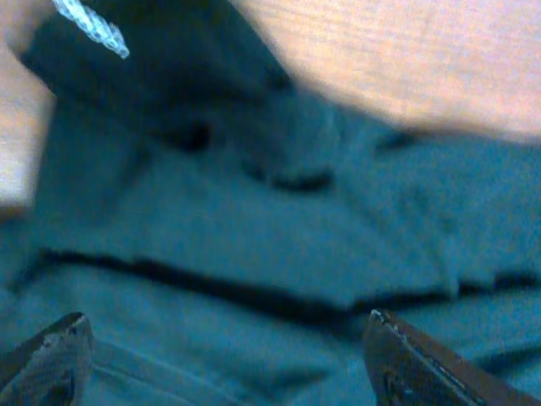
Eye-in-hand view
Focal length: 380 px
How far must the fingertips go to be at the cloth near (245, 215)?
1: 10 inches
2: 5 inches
2
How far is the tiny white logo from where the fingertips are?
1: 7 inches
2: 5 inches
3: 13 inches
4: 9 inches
1
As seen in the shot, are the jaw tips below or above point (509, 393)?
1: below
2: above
2
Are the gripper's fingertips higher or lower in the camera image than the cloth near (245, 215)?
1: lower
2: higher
1
